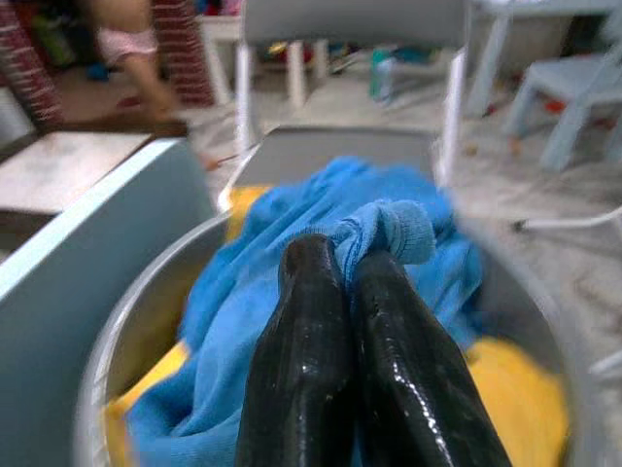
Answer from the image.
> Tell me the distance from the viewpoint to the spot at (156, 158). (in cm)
39.3 centimetres
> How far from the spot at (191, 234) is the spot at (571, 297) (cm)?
106.8 centimetres
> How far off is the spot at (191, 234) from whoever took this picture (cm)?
37.5 centimetres
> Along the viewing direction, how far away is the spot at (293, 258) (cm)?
8.4 centimetres
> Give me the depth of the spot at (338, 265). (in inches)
3.3 inches
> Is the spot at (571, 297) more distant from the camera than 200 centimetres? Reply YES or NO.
NO
